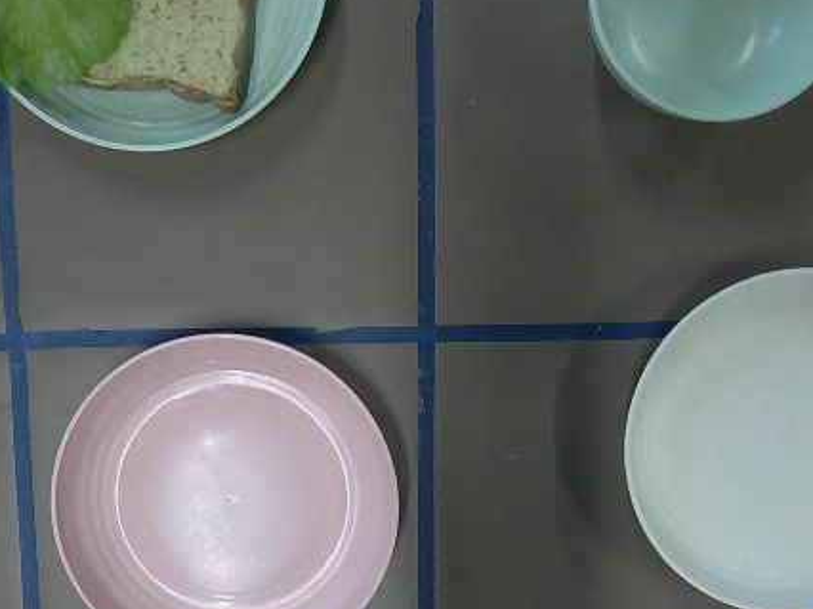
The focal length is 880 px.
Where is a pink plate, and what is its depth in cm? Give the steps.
Position in the image: (224, 503)
Edges: (52, 504), (399, 504)
Apparent size = 399 - 52 = 347 px
Physical size ≈ 20.8 cm
Distance = focal length * physical size / apparent size = 880 * 20.8 / 347 = 52.7 cm
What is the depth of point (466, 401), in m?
0.532
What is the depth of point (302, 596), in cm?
54.3
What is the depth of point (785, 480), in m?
0.529
